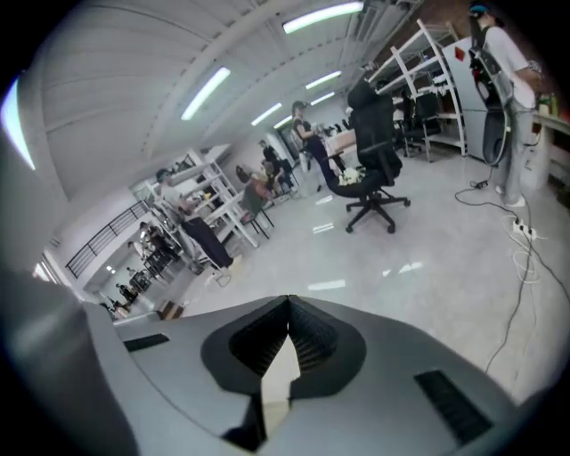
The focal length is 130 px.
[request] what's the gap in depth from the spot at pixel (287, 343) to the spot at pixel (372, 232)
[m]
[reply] 0.350m
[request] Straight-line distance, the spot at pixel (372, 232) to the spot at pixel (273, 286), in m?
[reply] 0.996m
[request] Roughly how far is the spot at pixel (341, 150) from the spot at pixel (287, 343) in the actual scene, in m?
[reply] 2.090m
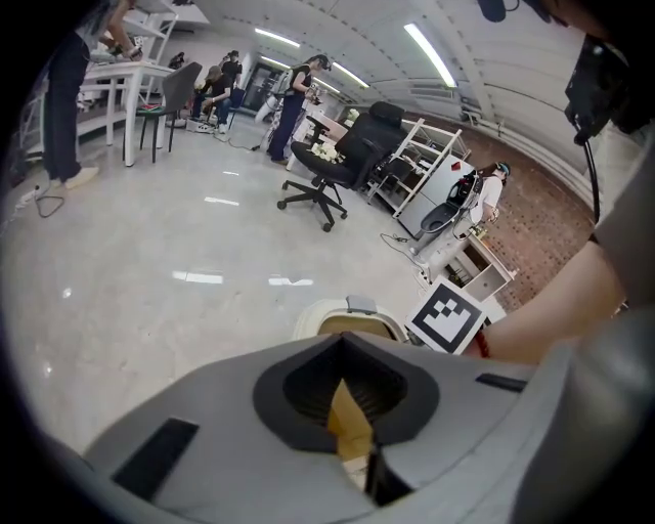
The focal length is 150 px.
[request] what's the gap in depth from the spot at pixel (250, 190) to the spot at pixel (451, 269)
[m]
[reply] 1.184m
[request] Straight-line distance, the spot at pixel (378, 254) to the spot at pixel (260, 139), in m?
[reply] 2.853m
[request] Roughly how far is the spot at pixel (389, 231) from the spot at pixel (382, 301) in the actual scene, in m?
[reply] 1.272m
